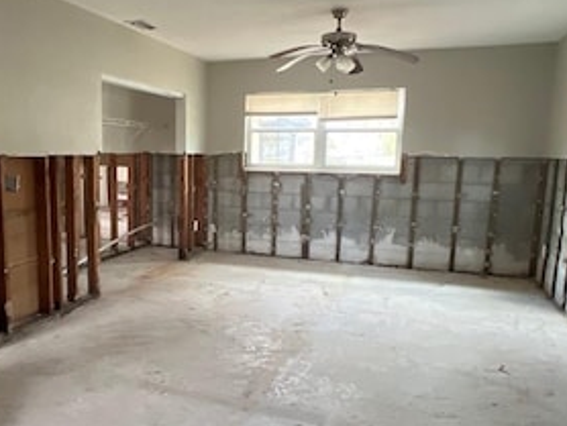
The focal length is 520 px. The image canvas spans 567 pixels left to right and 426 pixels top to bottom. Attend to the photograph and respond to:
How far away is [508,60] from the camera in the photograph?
6.74m

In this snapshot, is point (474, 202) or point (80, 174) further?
point (474, 202)

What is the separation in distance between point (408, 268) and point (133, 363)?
4.53m

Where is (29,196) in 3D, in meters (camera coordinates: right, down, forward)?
(-2.19, -0.14, 4.18)

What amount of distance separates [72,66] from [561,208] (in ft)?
16.9

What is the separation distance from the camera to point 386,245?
721cm

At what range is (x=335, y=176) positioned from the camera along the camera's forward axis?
7261 millimetres

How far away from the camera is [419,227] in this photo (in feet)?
23.3

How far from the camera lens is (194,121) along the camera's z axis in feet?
23.5

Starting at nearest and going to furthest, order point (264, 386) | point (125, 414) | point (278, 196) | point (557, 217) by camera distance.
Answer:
1. point (125, 414)
2. point (264, 386)
3. point (557, 217)
4. point (278, 196)

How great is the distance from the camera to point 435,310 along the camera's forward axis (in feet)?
17.3

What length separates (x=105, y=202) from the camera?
8.40 meters

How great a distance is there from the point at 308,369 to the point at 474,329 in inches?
72.3

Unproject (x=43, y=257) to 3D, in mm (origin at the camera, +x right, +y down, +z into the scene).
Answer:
(-2136, 399, 4319)

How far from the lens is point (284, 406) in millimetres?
3064

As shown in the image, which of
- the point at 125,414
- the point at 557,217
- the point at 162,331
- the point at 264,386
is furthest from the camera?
the point at 557,217

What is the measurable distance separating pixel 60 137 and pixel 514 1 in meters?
3.97

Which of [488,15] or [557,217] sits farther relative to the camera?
[557,217]

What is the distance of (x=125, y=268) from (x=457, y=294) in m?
3.88

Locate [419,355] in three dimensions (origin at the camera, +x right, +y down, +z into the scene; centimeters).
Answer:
(95, 107, 405)

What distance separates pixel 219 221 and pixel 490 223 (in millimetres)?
3531

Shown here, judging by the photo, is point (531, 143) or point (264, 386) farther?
point (531, 143)

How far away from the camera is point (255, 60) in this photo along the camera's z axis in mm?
7308
